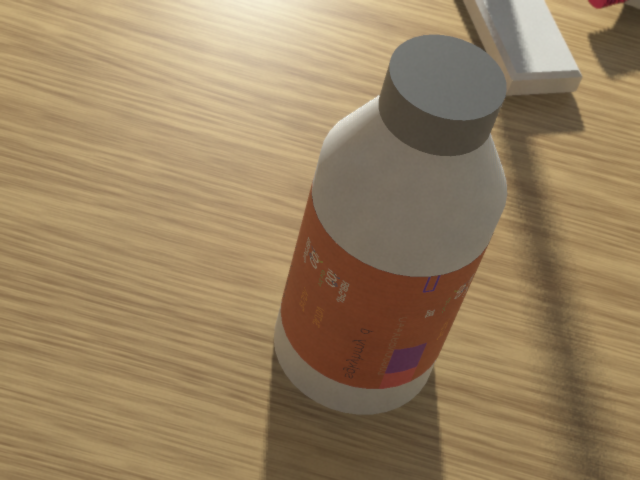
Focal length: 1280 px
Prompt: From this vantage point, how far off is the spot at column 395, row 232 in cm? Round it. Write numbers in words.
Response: thirty-three centimetres

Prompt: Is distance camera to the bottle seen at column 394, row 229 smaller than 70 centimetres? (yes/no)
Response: yes

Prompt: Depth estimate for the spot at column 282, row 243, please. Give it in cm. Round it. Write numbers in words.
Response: forty-three centimetres

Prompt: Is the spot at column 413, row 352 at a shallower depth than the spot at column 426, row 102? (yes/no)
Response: no

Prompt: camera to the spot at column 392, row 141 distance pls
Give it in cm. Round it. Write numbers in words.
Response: thirty-two centimetres

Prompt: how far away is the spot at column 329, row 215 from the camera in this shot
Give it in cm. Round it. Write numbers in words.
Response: thirty-four centimetres

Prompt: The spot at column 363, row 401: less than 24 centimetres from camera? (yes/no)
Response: no

